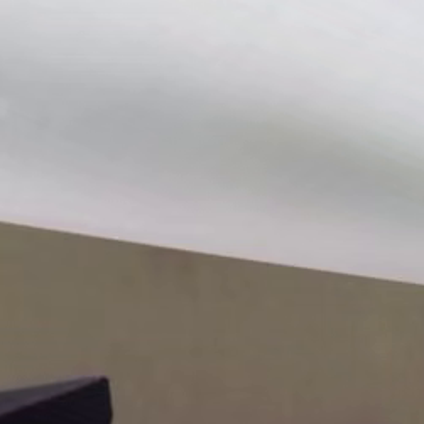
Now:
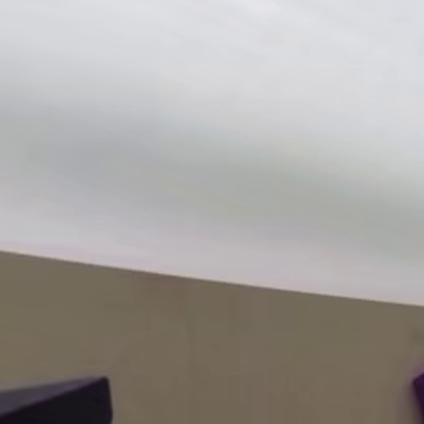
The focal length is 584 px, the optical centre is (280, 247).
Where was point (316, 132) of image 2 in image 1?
[335, 104]
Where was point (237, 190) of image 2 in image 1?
[249, 162]
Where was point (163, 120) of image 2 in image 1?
[173, 87]
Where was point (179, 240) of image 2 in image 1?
[186, 213]
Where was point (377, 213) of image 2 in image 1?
[392, 190]
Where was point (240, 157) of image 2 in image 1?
[254, 128]
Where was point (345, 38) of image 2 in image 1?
[372, 5]
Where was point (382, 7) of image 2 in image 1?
out of view
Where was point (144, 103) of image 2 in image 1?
[154, 68]
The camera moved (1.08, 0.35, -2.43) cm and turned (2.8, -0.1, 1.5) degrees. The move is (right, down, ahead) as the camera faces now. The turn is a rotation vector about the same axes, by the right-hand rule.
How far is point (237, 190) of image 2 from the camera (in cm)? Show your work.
Match in image 1: (249, 162)
Lens distortion: small
With the camera's turn undone = (249, 162) rotated by (-2.8, 0.1, -1.5) degrees = (248, 192)
Disparity in x = 248 - 237 = 11 px
Pixels from centre = 248 - 280 = -32 px
Depth = (focal length * move right - pixels from centre * move ahead) / disparity = (584 * 1.08 - (-32) * (-2.43)) / 11 = (630.72 - 77.76) / 11 = 552.96 / 11 = 50.3 cm
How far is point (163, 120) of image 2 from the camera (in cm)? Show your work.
Match in image 1: (173, 87)
Lens distortion: too large to triangulate
Depth by eye: about 41.2 cm
